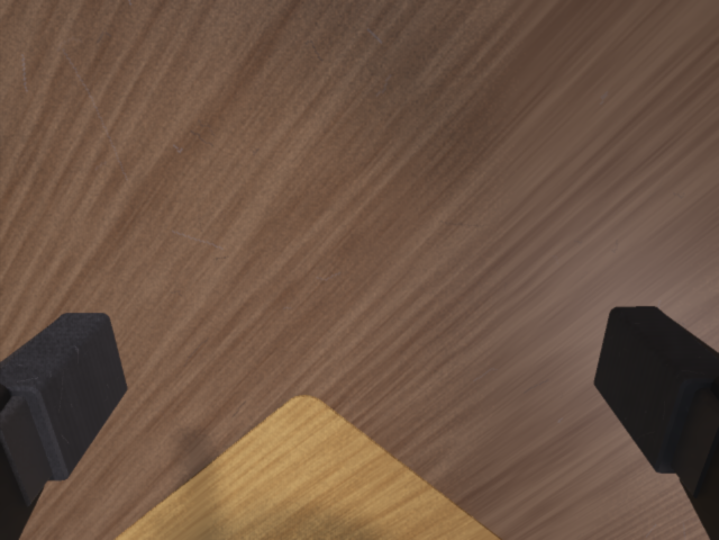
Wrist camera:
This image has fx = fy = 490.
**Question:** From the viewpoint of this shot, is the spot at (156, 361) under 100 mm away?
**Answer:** no

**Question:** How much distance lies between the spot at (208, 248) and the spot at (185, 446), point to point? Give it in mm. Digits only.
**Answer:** 88

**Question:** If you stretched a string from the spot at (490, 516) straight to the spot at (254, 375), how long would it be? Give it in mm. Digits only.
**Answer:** 120

